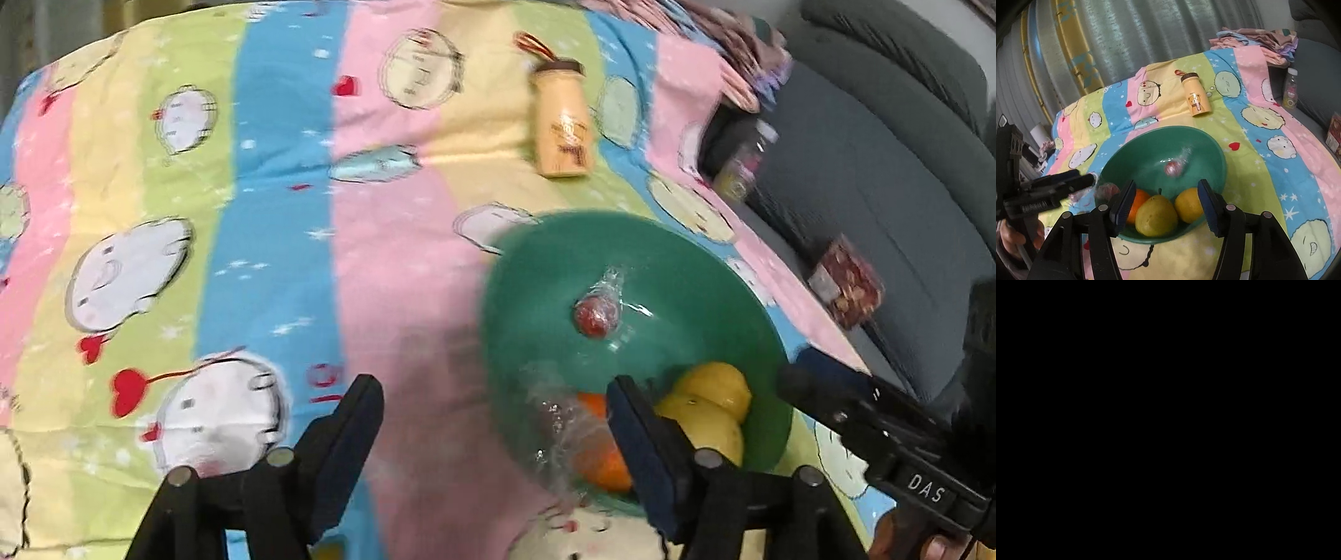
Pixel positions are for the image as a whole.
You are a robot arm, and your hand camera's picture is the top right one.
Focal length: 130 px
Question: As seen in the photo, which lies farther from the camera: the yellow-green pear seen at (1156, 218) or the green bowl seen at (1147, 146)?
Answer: green bowl

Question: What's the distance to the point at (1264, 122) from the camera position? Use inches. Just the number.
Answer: 12.2

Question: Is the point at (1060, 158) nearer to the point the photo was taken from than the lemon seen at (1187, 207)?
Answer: Nope

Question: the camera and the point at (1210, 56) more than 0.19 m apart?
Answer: Yep

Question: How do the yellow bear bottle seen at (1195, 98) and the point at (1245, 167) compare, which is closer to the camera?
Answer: point at (1245, 167)

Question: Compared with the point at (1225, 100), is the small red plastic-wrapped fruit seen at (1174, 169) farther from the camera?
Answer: Nope

